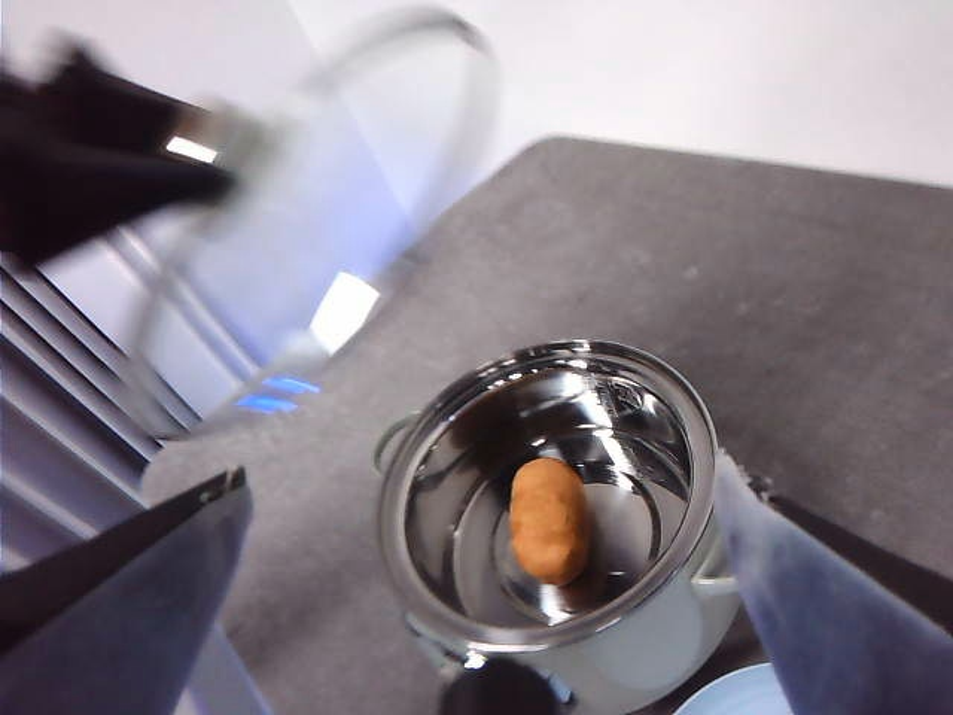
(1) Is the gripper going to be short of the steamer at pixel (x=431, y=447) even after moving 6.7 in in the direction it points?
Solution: yes
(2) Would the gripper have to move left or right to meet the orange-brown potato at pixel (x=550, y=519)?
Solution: I'm going with right.
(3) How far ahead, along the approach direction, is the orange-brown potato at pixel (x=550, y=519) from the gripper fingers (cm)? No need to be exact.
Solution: Approx. 27 cm.
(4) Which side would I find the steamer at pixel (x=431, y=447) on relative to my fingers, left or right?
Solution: That's left.
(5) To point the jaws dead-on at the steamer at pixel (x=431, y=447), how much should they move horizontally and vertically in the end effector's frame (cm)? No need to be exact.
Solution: Move 4 cm left and 18 cm down.
